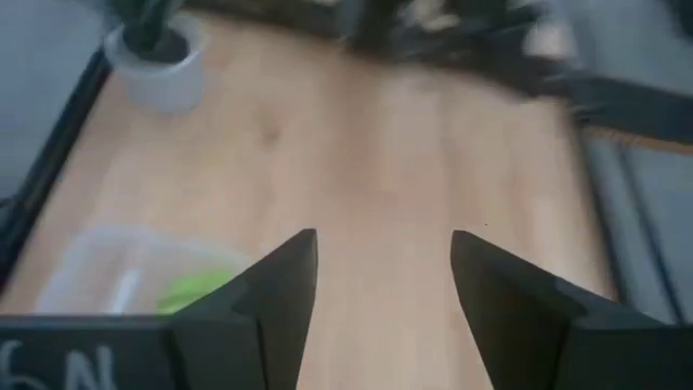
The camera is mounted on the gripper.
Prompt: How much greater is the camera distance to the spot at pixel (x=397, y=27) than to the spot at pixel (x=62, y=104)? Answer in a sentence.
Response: How much farther the spot at pixel (x=397, y=27) is than the spot at pixel (x=62, y=104) from the camera: 13.7 cm.

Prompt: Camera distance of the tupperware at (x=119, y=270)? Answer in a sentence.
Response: The depth of the tupperware at (x=119, y=270) is 35.7 cm.

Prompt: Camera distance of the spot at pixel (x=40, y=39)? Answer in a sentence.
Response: The estimated depth of the spot at pixel (x=40, y=39) from the camera is 45.7 cm.

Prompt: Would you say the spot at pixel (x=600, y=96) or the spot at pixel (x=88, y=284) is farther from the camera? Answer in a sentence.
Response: Of the spot at pixel (x=600, y=96) and the spot at pixel (x=88, y=284), the one with the larger depth is the spot at pixel (x=600, y=96).

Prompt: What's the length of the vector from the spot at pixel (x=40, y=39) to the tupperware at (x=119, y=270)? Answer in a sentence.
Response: In the real scene, the spot at pixel (x=40, y=39) and the tupperware at (x=119, y=270) are separated by 34.3 cm, point to point.

